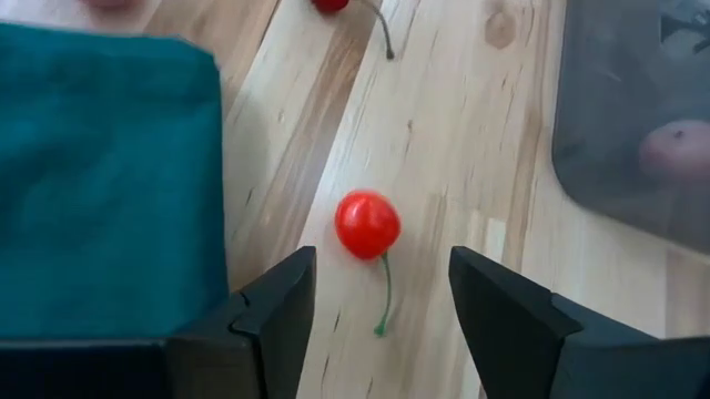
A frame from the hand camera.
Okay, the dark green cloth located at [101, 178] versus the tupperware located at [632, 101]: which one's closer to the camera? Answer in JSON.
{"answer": "dark green cloth"}
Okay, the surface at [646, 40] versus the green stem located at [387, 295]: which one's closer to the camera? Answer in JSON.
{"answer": "green stem located at [387, 295]"}
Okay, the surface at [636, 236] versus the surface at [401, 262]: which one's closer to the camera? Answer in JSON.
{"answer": "surface at [401, 262]"}
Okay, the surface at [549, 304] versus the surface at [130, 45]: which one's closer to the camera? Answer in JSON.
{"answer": "surface at [549, 304]"}
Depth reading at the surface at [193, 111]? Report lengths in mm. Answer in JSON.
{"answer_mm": 131}
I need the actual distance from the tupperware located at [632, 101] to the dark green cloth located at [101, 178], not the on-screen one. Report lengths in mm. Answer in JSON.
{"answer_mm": 262}
